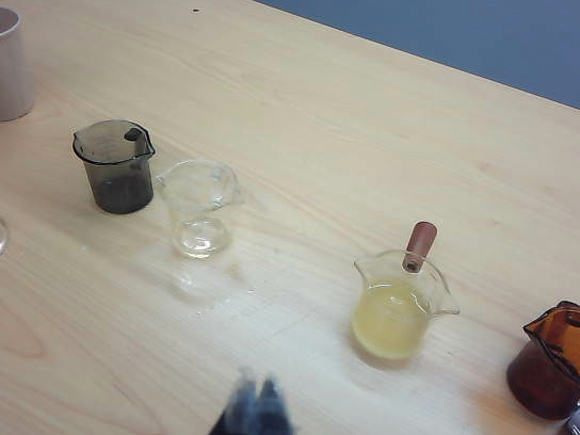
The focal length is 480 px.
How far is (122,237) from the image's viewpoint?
1.364ft

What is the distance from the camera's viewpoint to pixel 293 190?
0.47 metres

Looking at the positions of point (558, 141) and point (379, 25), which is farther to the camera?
point (379, 25)

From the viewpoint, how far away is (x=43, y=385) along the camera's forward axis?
1.076 ft

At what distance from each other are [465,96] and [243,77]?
0.29m

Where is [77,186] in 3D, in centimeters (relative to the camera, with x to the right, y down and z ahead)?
(-19.5, -2.9, 45.2)

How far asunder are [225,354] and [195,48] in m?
0.44

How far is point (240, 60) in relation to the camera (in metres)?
0.63

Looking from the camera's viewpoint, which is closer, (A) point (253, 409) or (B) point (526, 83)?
(A) point (253, 409)

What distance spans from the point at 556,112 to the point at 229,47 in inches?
17.09

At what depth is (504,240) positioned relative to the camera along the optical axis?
453mm

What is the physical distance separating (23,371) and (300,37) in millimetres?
536

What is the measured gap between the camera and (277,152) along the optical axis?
0.51 m

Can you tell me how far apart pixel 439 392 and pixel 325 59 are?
0.46 metres

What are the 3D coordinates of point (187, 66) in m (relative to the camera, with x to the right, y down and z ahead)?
(-0.129, -0.189, 0.606)

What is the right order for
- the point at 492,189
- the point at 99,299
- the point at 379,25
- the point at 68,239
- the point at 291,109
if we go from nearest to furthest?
the point at 99,299 < the point at 68,239 < the point at 492,189 < the point at 291,109 < the point at 379,25

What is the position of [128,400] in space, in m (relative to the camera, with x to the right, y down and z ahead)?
(-0.105, 0.119, 0.326)

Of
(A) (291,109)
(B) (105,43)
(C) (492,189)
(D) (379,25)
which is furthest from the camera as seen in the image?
(D) (379,25)

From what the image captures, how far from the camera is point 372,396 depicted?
34.1 cm

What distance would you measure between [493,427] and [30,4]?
0.74m

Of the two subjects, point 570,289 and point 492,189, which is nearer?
point 570,289

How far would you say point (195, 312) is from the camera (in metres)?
0.37

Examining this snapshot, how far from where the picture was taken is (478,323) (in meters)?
0.39
